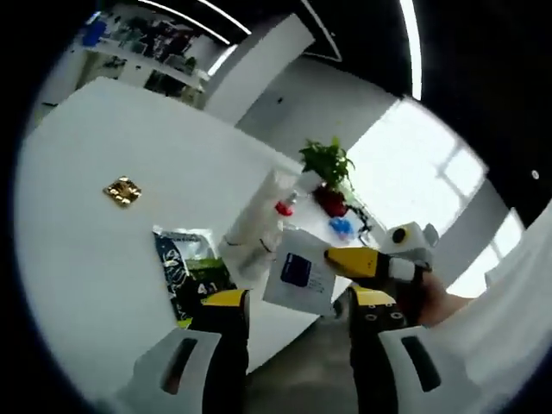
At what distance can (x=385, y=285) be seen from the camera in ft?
0.521

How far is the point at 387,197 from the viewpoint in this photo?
2.192 metres

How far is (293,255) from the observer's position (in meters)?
0.146

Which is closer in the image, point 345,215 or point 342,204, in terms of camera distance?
point 345,215

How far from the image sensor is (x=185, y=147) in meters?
0.476

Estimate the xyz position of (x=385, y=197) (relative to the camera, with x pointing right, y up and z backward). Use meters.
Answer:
(1.220, 0.193, -2.210)

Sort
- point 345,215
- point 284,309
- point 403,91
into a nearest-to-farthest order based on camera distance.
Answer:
1. point 284,309
2. point 345,215
3. point 403,91

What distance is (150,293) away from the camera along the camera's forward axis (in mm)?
158

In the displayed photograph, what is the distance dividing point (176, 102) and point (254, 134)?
2.516m

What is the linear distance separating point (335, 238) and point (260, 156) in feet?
1.999

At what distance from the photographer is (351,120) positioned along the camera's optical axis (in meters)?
2.408

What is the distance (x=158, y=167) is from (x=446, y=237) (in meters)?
2.604

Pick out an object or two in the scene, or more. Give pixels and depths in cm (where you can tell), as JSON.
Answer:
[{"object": "small gold wrapper", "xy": [122, 191]}, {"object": "tube", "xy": [261, 207], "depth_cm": 26.8}, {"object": "potted plant", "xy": [328, 164], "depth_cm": 100.1}, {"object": "white sachet", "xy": [302, 280], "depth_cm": 14.2}]

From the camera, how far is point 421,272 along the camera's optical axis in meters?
0.177

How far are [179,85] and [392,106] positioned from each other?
3.309 meters

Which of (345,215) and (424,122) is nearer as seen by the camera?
(345,215)

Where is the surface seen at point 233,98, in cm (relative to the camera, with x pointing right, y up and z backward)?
(-90.5, 171.7, -226.7)

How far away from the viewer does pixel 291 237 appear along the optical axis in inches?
5.91
